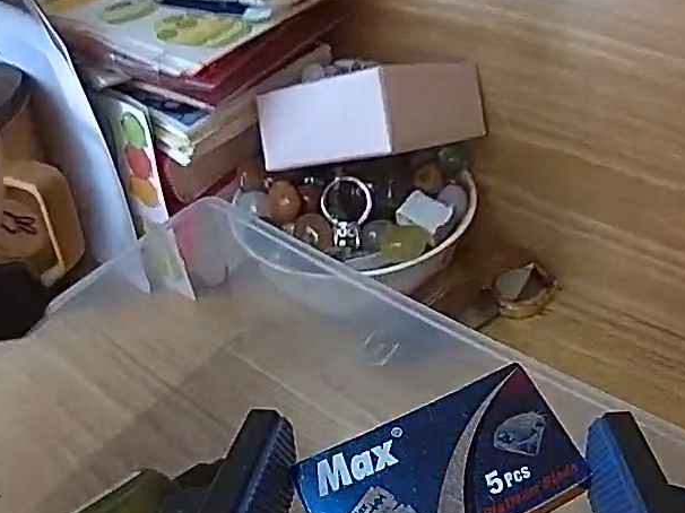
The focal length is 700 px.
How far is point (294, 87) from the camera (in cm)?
27.7
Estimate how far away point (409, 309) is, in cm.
23.0
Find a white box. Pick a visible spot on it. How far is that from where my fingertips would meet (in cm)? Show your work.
Where the fingertips would meet: pixel (439, 451), depth ≈ 12.9 cm
White box: pixel (399, 106), depth ≈ 26.2 cm
Ahead = object depth - fingertip depth = 26.2 - 12.9 = 13.3 cm
Right of the fingertips ≈ -1.4 cm
Down from the fingertips ≈ -9.4 cm
Total distance = sqrt(ahead^2 + right^2 + down^2) = sqrt(13.3^2 + (-1.4)^2 + (-9.4)^2) = 16.3 cm
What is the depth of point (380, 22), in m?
0.320
